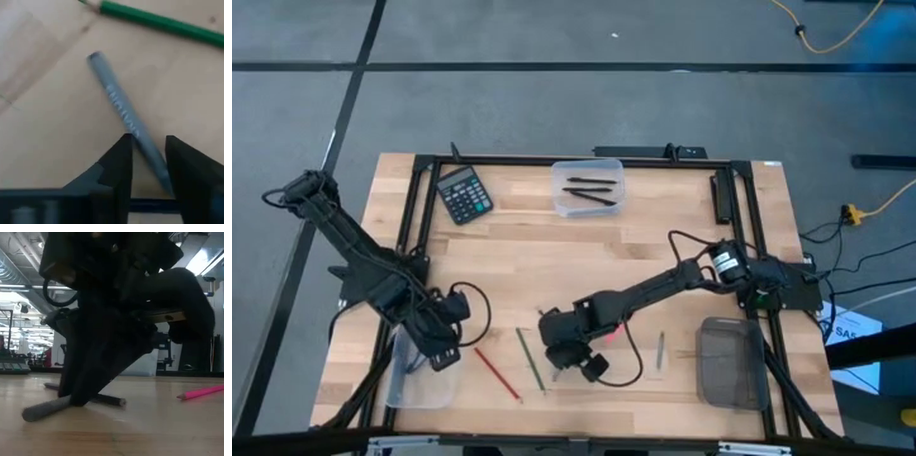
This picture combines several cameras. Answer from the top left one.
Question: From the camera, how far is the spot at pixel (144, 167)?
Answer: 97 mm

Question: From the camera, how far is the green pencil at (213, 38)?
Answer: 98 mm

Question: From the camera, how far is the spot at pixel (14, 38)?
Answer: 109 mm

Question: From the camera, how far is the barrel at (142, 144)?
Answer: 95 mm

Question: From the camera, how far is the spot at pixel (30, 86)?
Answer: 104 mm

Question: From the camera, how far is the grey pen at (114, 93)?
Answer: 98 mm

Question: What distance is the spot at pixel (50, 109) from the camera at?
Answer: 102 mm

